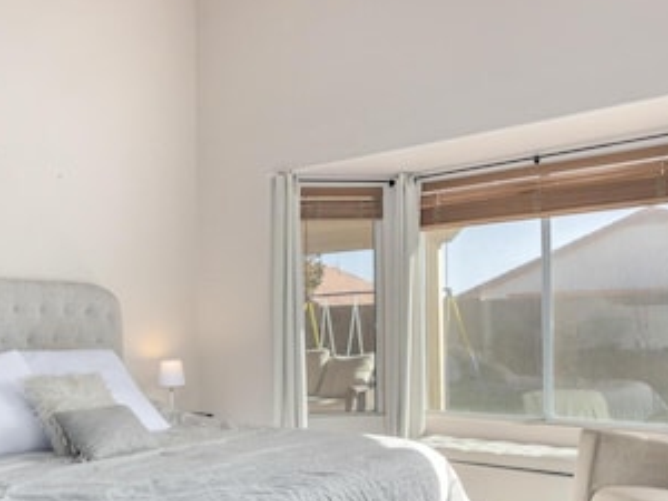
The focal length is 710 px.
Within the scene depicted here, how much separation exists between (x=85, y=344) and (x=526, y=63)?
2.63 m

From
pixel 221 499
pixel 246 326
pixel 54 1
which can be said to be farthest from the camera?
pixel 246 326

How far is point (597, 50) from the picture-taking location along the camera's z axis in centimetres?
362

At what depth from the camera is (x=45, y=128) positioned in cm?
366

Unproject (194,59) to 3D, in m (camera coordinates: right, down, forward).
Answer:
(-0.94, -1.26, 4.81)

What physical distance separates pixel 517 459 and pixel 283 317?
60.2 inches

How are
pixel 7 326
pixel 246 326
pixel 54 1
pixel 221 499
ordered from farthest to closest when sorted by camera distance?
pixel 246 326 > pixel 54 1 > pixel 7 326 > pixel 221 499

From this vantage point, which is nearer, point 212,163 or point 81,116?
point 81,116

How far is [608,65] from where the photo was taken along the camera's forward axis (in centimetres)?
359

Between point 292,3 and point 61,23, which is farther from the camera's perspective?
point 292,3

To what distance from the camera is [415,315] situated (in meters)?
4.47

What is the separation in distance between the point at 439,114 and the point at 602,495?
2064 millimetres

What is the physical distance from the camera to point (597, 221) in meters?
4.26

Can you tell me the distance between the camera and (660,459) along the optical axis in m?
3.03

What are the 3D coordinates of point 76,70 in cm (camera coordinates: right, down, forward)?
(-143, -100, 390)

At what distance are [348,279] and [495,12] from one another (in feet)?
5.58

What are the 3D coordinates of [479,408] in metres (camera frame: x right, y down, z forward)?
(0.88, 0.99, 4.49)

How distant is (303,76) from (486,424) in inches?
93.1

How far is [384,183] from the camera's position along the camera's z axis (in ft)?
15.3

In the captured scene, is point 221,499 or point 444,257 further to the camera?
point 444,257

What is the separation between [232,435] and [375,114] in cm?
208

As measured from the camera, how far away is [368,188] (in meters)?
4.67

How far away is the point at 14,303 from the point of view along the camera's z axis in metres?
3.26
